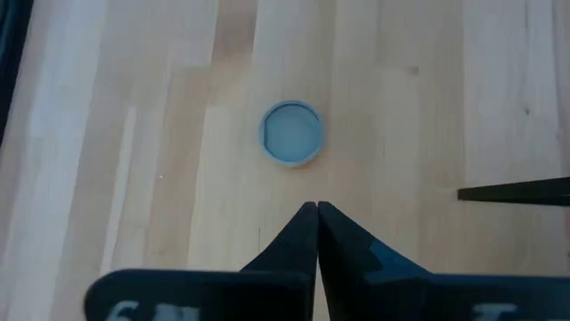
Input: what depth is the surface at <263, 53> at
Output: 33.4 cm
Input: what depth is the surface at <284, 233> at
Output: 7.6 cm
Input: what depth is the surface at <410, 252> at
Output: 28.8 cm
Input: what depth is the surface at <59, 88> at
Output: 34.7 cm
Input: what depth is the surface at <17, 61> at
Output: 35.4 cm
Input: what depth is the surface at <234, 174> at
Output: 31.4 cm
